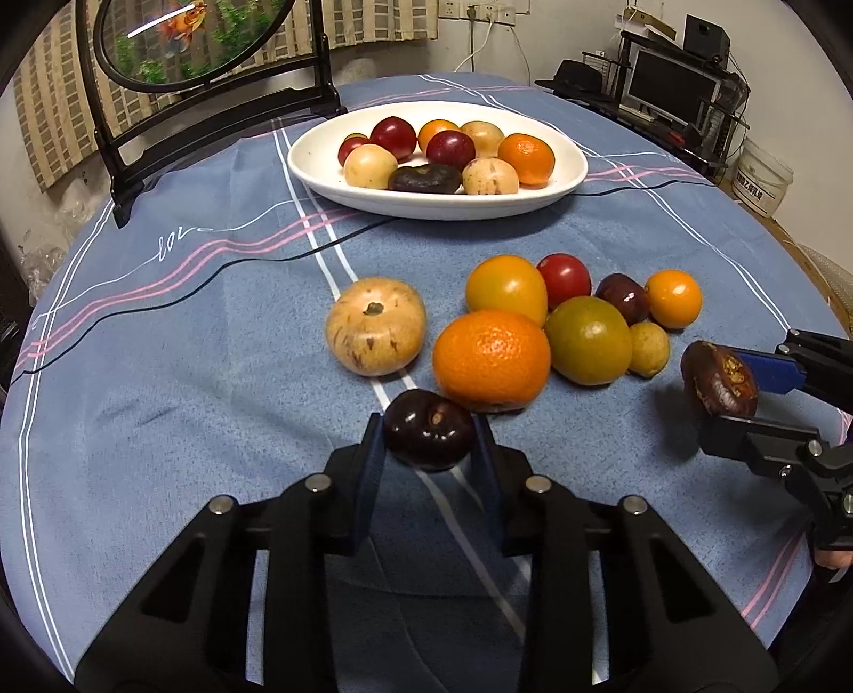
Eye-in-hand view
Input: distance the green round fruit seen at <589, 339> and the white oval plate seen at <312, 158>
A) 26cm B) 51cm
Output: A) 26cm
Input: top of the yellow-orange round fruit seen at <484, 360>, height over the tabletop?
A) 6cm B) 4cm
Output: B) 4cm
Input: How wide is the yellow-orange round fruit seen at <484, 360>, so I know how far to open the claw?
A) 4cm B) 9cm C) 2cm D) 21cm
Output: A) 4cm
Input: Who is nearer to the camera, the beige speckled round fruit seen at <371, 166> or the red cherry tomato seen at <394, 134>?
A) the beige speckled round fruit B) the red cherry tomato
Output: A) the beige speckled round fruit
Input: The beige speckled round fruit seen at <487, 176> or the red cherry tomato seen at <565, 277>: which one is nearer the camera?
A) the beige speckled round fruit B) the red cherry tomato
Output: B) the red cherry tomato
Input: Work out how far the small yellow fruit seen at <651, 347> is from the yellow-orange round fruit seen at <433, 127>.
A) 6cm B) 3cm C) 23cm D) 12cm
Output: C) 23cm
